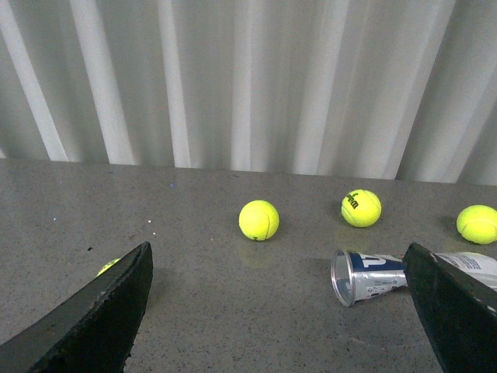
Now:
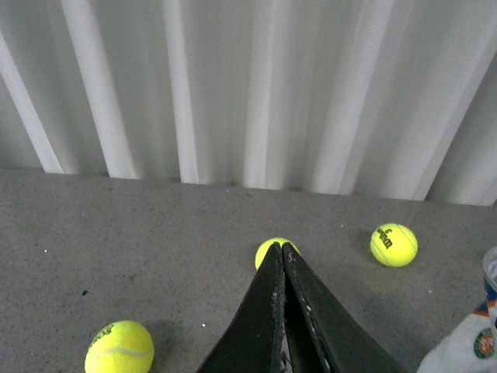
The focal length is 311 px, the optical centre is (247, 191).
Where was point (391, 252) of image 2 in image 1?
[358, 211]
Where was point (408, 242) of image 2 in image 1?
[372, 202]
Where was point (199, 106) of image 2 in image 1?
[189, 95]
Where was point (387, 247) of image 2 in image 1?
[354, 208]
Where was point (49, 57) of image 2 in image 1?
[58, 55]
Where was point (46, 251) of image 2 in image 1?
[55, 219]
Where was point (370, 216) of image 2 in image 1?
[344, 191]
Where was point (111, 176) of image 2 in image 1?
[111, 162]
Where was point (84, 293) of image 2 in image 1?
[89, 249]
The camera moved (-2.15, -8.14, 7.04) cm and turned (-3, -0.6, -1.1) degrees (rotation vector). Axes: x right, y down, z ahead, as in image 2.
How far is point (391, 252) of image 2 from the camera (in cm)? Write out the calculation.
Same point in image 1: (358, 211)
Lens distortion: small
Corrected for the turn = (358, 211) rotated by (3, 0.6, 1.1) degrees = (361, 197)
Parallax in y = 197 - 252 = -55 px
Pixels from centre = 197 - 191 = 6 px
Depth = (focal length * move down - pixels from centre * move ahead) / parallax = (311 * (-8.14) - 6 * 7.04) / (-55) = (-2531.54 - 42.24) / (-55) = -2573.78 / (-55) = 46.8 cm
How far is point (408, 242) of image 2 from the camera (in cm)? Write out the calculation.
Same point in image 1: (372, 202)
Lens distortion: small
Corrected for the turn = (372, 202) rotated by (3, 0.6, 1.1) degrees = (376, 188)
Parallax in y = 188 - 242 = -54 px
Pixels from centre = 188 - 191 = -3 px
Depth = (focal length * move down - pixels from centre * move ahead) / parallax = (311 * (-8.14) - (-3) * 7.04) / (-54) = (-2531.54 - (-21.12)) / (-54) = -2510.42 / (-54) = 46.5 cm
